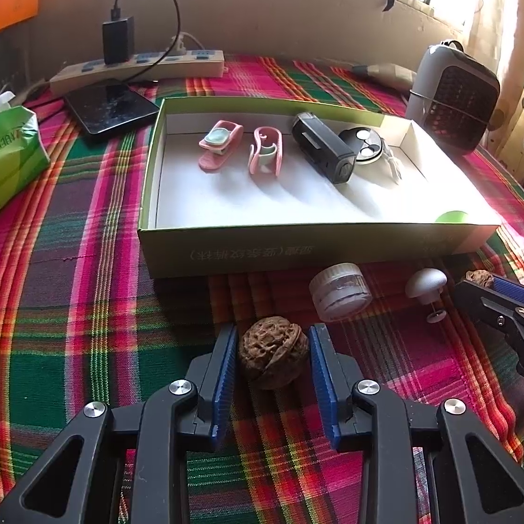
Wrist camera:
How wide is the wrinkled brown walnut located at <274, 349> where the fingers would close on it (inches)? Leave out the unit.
1.1
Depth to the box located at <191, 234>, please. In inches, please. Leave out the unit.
4.6
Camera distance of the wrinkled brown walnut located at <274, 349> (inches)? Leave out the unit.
4.2
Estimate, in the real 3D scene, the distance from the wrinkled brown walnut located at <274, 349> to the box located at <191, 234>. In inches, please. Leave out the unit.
2.3
